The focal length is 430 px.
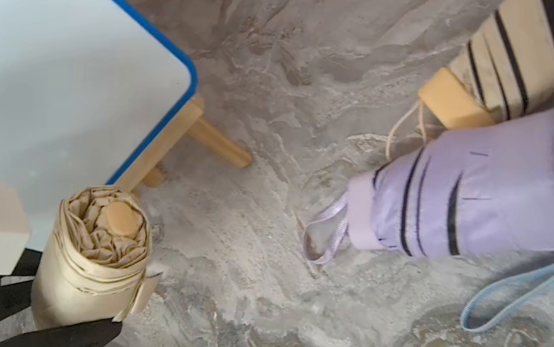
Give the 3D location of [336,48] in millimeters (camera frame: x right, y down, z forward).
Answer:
(52, -102, 383)

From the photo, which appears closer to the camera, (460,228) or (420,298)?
(460,228)

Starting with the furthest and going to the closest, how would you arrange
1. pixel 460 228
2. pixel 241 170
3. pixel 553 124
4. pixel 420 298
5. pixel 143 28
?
pixel 241 170, pixel 143 28, pixel 420 298, pixel 460 228, pixel 553 124

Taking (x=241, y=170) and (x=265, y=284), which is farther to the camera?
(x=241, y=170)

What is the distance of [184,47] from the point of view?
513mm

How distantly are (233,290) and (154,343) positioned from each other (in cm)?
11.5

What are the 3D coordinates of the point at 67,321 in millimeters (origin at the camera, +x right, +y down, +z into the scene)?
(-119, 79, 234)

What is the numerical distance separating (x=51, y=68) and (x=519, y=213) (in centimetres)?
32.8

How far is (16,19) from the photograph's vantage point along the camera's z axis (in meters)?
0.303

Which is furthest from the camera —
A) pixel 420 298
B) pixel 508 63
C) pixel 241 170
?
pixel 241 170

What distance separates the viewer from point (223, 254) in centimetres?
40.3

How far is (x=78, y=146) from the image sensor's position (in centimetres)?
36.5

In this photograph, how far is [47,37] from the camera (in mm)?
312

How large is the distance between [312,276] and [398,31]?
19.7 centimetres

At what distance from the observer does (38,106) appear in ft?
1.119

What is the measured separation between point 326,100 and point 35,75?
235 millimetres

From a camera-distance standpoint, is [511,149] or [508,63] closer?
[511,149]

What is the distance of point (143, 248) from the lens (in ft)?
0.761

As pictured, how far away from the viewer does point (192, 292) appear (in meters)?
0.414

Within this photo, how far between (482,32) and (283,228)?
20.2 cm

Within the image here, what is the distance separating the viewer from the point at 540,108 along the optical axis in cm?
27.7

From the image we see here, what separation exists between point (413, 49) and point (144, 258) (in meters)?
0.249

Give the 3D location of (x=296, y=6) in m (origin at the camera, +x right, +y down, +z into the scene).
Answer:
(0.018, -0.150, 0.423)
